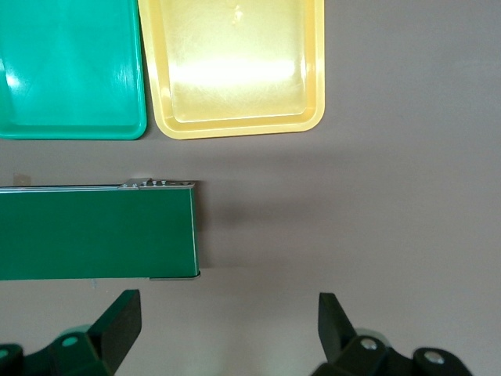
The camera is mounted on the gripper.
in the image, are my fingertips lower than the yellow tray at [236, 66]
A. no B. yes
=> B
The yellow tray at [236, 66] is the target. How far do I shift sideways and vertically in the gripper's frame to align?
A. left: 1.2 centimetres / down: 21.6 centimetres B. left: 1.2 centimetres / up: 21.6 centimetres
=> B
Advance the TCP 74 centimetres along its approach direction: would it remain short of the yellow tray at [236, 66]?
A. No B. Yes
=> A
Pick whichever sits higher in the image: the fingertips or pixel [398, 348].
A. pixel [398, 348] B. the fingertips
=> B
